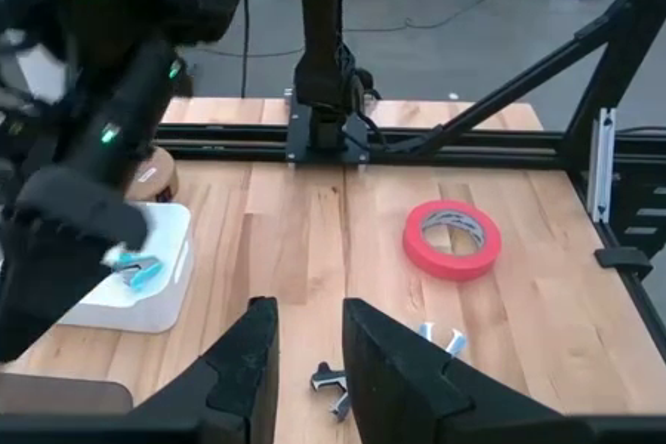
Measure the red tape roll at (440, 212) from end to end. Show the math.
True span ≈ 11.7 cm
Opposite edges: (407, 218), (493, 261)
Span in the image = √((493 − 407)² + (261 − 218)²) = 96 px
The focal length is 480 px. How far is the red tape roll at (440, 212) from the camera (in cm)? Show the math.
Depth = focal length × true span ÷ span in the image = 480 × 11.7 ÷ 96 = 58.5 cm
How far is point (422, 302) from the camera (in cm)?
56.6
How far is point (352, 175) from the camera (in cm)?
73.0
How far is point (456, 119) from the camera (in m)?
0.69
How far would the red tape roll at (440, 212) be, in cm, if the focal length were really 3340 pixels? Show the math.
Depth = focal length × true span ÷ span in the image = 3340 × 11.7 ÷ 96 = 407.1 cm
